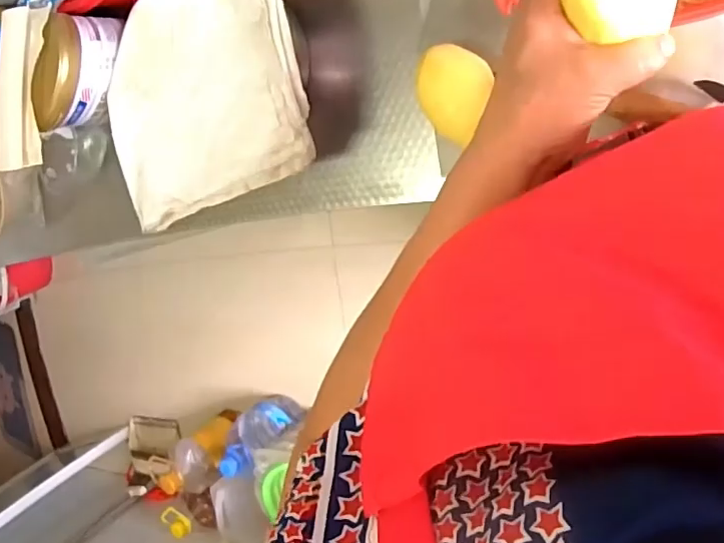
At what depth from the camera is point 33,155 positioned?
0.626 m

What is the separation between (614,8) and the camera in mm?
247

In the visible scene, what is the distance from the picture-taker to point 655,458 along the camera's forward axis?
137 millimetres

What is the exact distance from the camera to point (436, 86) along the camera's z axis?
0.526 m

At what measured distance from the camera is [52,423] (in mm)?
2682

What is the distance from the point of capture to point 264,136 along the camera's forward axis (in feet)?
1.814

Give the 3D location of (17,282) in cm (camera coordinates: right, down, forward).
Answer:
(-136.7, -0.5, 213.1)

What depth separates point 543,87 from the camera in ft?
0.889

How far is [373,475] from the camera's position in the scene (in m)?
0.206

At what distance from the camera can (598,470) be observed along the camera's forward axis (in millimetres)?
147

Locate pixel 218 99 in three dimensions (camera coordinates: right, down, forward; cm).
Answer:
(-14.4, -16.0, 56.2)
